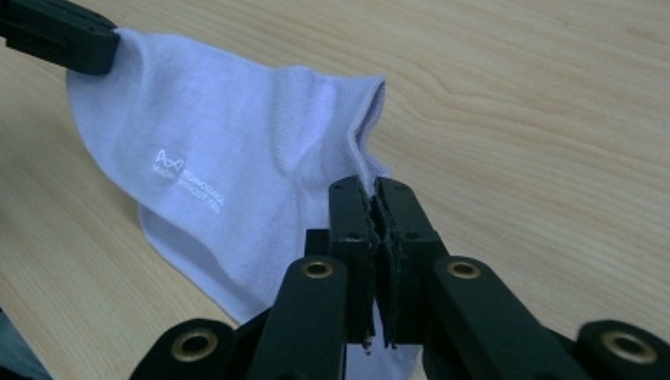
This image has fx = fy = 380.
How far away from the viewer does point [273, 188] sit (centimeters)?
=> Roughly 12.7 cm.
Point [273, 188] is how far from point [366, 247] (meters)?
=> Roughly 0.058 m.
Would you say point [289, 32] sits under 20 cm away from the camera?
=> No.
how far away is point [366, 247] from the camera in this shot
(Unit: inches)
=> Roughly 3.0 in.
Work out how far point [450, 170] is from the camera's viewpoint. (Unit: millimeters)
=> Roughly 204 mm.
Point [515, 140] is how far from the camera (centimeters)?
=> Roughly 20.9 cm.
